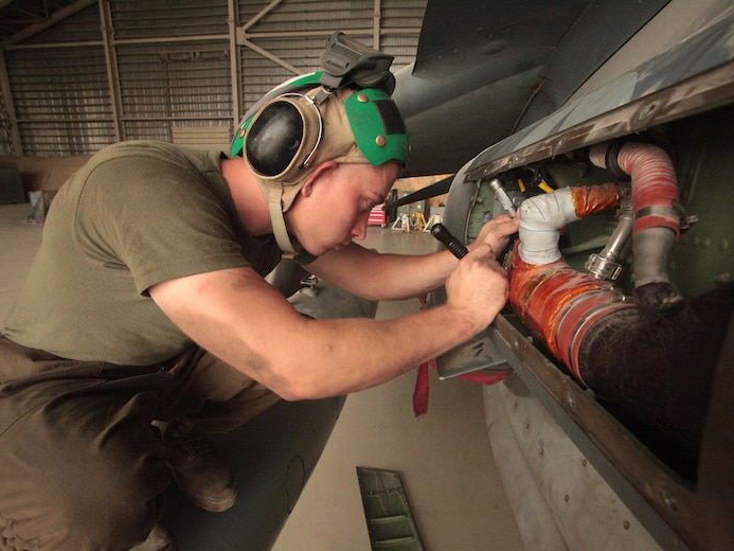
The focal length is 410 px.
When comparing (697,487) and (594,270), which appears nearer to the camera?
(697,487)

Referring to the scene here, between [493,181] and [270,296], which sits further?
[493,181]

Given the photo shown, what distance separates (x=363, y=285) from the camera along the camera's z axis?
1.43m

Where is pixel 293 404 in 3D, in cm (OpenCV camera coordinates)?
(-24, 42, 135)

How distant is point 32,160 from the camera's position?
986 cm

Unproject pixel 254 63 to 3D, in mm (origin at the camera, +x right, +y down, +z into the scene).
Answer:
(-2611, -4949, 9538)

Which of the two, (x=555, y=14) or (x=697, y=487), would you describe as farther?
(x=555, y=14)

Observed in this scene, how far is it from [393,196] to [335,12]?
4672 mm

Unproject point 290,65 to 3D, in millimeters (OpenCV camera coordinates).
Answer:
(-1747, -4831, 9390)

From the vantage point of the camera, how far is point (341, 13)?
29.4 ft

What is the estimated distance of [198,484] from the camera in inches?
37.0

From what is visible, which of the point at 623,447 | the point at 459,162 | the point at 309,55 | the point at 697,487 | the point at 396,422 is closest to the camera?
the point at 697,487

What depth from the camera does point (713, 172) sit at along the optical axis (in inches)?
25.1

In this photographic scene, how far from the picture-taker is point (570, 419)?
1.77 feet

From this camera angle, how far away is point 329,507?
54.5 inches

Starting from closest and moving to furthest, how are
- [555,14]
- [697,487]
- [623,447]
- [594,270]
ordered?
[697,487]
[623,447]
[594,270]
[555,14]

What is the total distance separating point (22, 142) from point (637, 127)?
14393 millimetres

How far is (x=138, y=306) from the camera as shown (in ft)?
2.85

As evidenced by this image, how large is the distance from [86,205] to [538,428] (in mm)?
1298

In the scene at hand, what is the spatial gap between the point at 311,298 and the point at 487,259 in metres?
1.11

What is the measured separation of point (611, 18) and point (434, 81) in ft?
2.61

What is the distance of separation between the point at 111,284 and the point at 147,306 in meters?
0.08

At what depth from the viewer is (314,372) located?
712 millimetres
